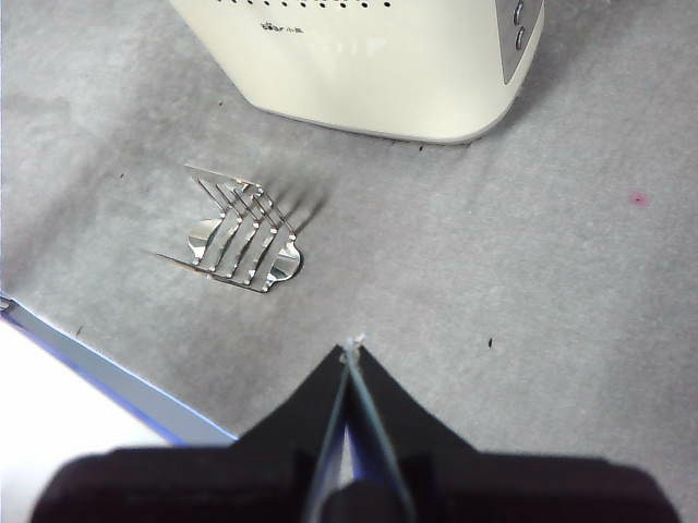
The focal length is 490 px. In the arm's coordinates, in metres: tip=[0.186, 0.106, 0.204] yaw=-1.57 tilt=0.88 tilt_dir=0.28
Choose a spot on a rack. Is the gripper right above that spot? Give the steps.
Rack: at (242, 229)
Going straight down, the gripper lands at: (457, 440)
Offset right in the image ≈ -0.166 m
Offset up in the image ≈ 0.172 m
Image right, in the arm's axes = (cos(yaw), sin(yaw)) = (cos(-1.57), sin(-1.57)) = (0.001, -1.000)
Image up, in the arm's axes = (-sin(yaw), cos(yaw)) = (1.000, 0.001)
Move = offset right · image right + offset up · image up = -0.166 · (0.001, -1.000) + 0.172 · (1.000, 0.001) = (0.172, 0.166) m
Target = tip + move = (0.186, 0.106) + (0.172, 0.166) = (0.358, 0.272) m
Distance to move = √(0.172² + 0.166²) = 0.239 m
Lined up (within 0.02 m)? 0.239 ≥ 0.02, so no
